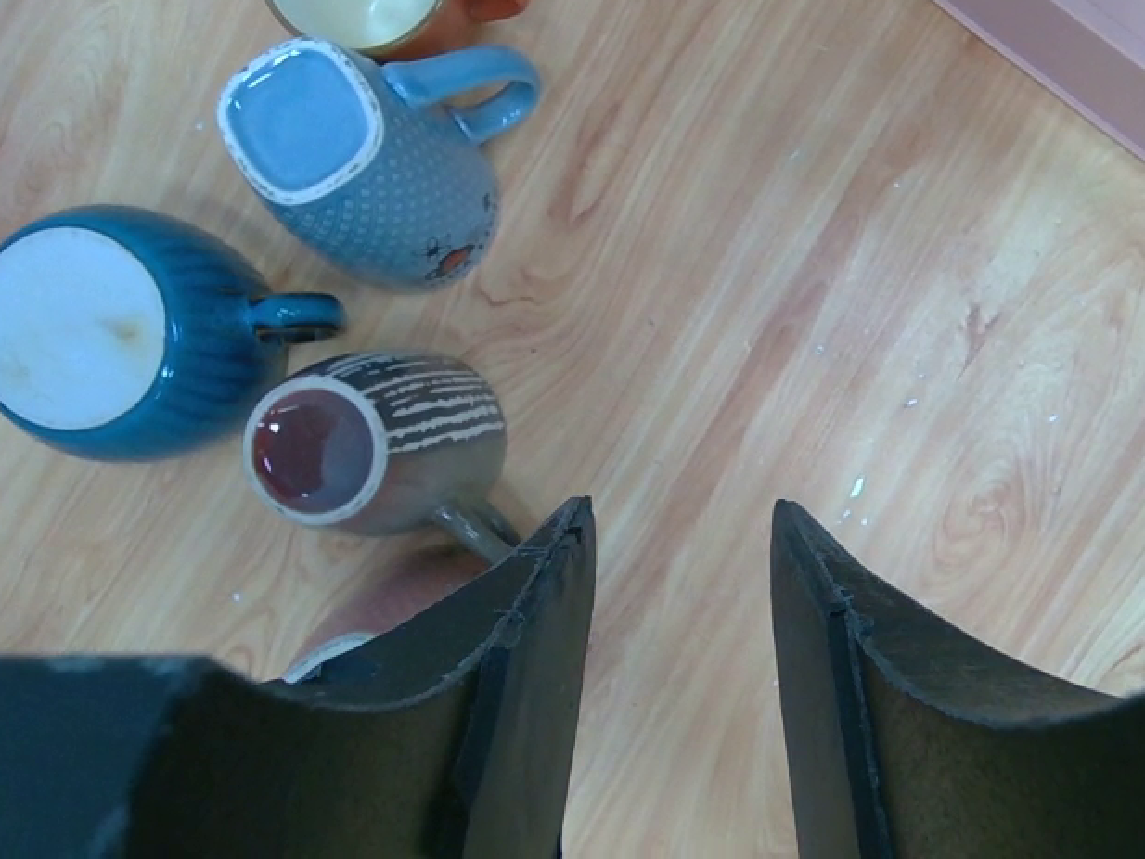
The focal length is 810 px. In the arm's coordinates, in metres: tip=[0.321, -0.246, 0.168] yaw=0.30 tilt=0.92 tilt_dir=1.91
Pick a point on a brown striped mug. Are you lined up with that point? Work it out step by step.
Brown striped mug: at (375, 433)
Spot straight below the gripper: (700, 477)
Error right in the picture: about -0.088 m
Error up in the picture: about 0.015 m
Picture right, in the arm's axes = (cos(yaw), sin(yaw)) = (cos(0.30), sin(0.30)) = (0.955, 0.296)
Picture up, in the arm's axes = (-sin(yaw), cos(yaw)) = (-0.296, 0.955)
Move = error right * picture right + error up * picture up = -0.088 * (0.955, 0.296) + 0.015 * (-0.296, 0.955) = (-0.088, -0.012) m
Target = tip + move = (0.321, -0.246) + (-0.088, -0.012) = (0.233, -0.258) m
Distance to move = sqrt((-0.088)^2 + (-0.012)^2) = 0.089 m
Lined up (within 0.02 m)? 0.089 >= 0.02, so no
